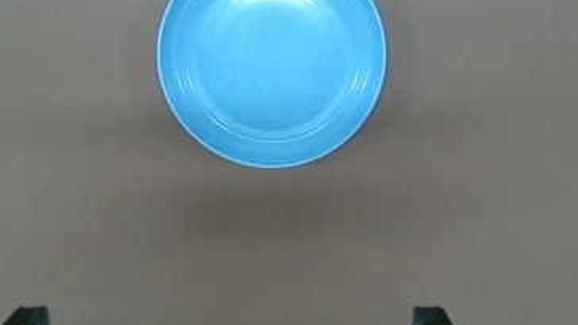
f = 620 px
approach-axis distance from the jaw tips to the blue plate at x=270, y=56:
39.1 cm
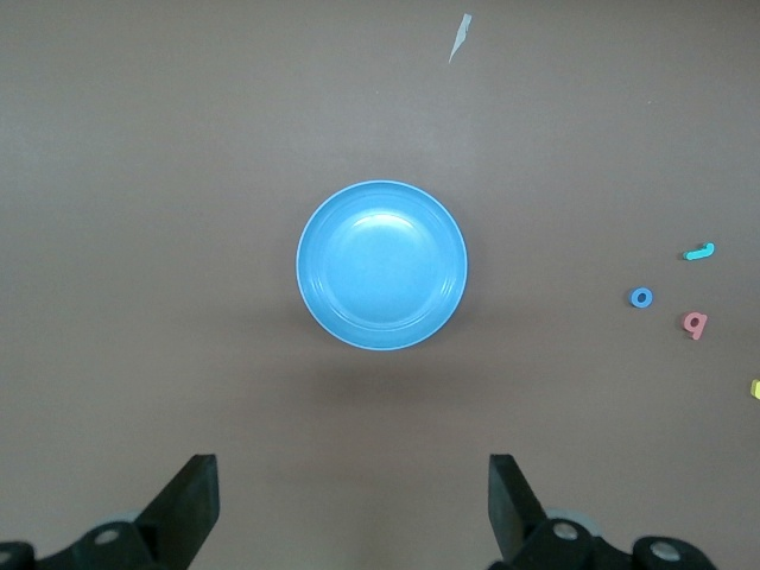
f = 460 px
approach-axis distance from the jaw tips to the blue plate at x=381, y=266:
39.1 cm
